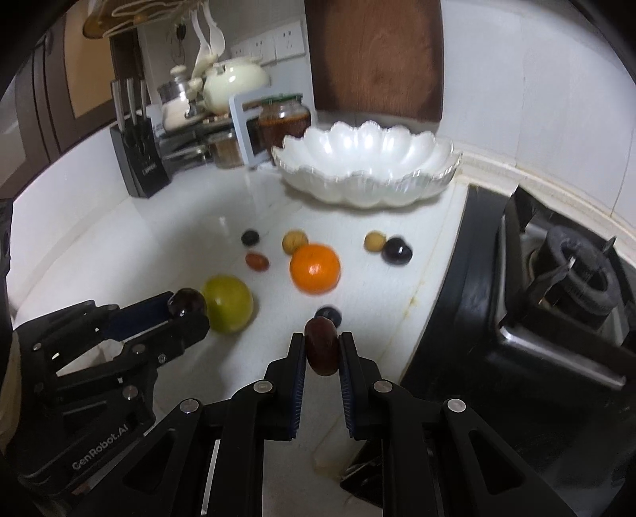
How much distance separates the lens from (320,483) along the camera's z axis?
0.361ft

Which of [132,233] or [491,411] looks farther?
[132,233]

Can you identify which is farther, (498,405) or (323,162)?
(323,162)

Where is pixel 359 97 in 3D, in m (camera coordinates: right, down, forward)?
(0.073, -0.338, 0.378)

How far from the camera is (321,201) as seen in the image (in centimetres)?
33.6

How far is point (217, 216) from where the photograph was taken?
34.9 centimetres

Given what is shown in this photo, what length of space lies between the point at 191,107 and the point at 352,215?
52.4 centimetres

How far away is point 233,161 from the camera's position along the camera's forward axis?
1.625 ft

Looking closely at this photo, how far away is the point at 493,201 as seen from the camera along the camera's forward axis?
11.88 inches

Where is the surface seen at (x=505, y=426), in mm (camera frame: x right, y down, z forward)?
(128, 106, 108)

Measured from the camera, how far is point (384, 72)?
0.32m

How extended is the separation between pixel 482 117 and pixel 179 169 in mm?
795

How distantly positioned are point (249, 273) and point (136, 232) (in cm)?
31.4

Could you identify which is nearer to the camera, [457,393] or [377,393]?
[377,393]

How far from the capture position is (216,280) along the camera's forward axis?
0.18 meters

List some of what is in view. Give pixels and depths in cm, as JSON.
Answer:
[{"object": "green fruit", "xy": [229, 303], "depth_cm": 17.5}, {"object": "reddish-brown oval fruit", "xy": [323, 350], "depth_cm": 11.1}]

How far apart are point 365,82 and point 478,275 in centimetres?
39.2

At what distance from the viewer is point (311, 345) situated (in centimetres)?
11.5
